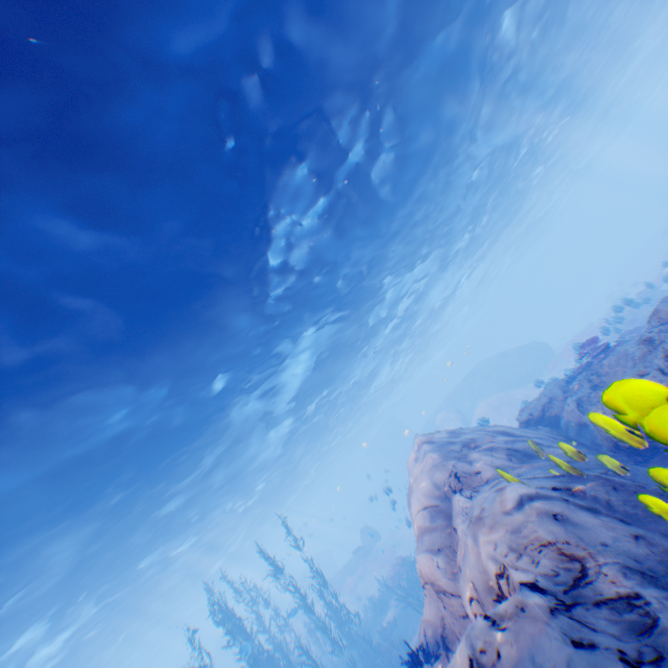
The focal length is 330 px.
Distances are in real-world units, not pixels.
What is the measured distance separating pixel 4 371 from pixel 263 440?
16309 mm

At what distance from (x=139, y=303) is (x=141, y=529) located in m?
14.8

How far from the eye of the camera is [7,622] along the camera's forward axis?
13.7m

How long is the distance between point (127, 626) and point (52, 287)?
33624 millimetres

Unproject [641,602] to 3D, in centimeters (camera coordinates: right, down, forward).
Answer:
(247, 216, 268)

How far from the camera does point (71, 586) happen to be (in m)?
15.7

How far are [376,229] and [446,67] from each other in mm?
5978

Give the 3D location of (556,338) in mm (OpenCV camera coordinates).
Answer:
(37863, 798, 56750)

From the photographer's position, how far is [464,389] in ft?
133

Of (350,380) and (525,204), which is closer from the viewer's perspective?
(350,380)

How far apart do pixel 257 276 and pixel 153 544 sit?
18.6 metres

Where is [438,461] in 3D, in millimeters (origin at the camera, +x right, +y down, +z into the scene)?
(2420, 2950, 7707)

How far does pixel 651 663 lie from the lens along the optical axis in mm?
2109

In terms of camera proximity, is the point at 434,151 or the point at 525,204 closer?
the point at 434,151

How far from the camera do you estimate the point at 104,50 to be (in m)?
5.22

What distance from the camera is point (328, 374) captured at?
22922 millimetres

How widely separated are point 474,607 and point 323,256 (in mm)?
11419

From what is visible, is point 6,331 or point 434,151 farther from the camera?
point 434,151

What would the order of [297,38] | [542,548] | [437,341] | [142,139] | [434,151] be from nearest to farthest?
[542,548] < [142,139] < [297,38] < [434,151] < [437,341]

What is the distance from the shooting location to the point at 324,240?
12.6m

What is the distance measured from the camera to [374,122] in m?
10.5

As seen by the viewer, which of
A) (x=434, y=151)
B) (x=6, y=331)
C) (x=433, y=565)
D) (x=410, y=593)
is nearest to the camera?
(x=433, y=565)

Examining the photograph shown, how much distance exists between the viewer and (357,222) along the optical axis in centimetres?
1352
